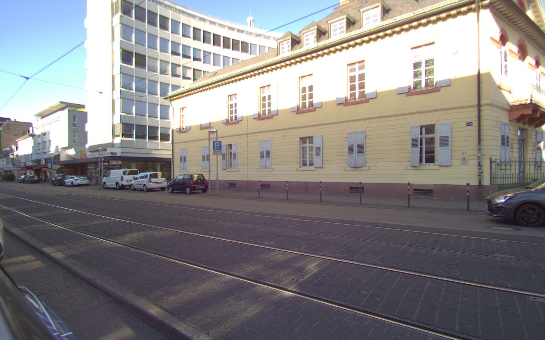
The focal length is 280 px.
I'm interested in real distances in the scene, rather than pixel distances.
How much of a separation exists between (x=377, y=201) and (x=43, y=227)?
42.3 ft

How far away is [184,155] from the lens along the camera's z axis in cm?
2755

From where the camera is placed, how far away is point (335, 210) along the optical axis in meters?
11.2

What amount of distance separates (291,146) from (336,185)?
13.7 ft

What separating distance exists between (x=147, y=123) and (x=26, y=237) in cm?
3628

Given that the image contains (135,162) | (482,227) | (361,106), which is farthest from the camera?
(135,162)

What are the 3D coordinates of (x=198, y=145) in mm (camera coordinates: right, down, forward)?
(-6417, -2135, 26114)

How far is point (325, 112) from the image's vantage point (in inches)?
703

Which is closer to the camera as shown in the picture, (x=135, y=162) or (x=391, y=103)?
(x=391, y=103)

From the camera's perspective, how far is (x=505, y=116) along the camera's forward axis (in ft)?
44.8

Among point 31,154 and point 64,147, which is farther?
point 31,154

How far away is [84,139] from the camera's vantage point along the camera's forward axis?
51886mm

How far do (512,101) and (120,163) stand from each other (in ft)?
125

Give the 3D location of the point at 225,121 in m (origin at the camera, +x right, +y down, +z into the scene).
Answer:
(-3.54, -3.87, 23.62)

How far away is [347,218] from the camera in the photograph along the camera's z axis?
8.99 m

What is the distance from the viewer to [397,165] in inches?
595

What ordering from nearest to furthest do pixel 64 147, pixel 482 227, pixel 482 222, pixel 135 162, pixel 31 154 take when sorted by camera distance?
pixel 482 227 < pixel 482 222 < pixel 135 162 < pixel 64 147 < pixel 31 154

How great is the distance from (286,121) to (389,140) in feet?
23.4

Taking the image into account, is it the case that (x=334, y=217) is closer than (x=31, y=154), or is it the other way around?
(x=334, y=217)

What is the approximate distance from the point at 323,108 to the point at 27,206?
53.6 ft

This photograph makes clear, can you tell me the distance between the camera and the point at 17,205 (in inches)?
541

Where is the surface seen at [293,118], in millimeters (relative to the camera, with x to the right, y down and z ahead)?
(1696, -3343, 19373)

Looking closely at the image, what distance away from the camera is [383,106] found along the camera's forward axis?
15561 mm
